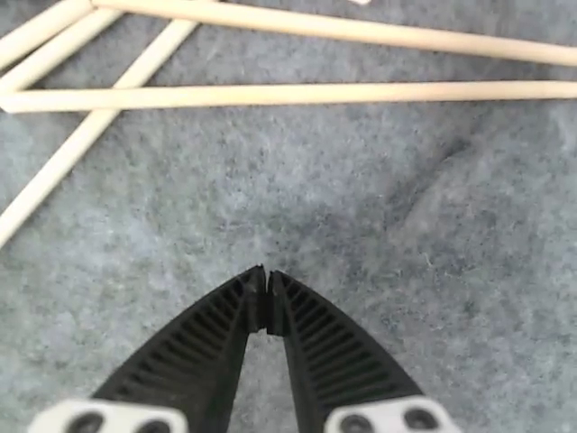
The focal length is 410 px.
How far does the camera sit from the point at (x=68, y=225) in cm? Leave out the unit.

12.6

Please give distance of the point at (x=15, y=216) from the point at (x=68, y=225). Give it in cm. Leave out the unit.

1.4

What depth does the camera see the point at (x=389, y=170) at in cm? Leave out the unit.

13.7

What's the 3D distance the point at (x=211, y=271) to the point at (x=389, y=170) in cm? Leave out the unit.

6.7

What is the depth value of the point at (x=292, y=147) in cm? Leave out the unit.

13.2

Please identify which of the point at (x=114, y=397) and the point at (x=454, y=49) is nearest the camera.

point at (x=114, y=397)

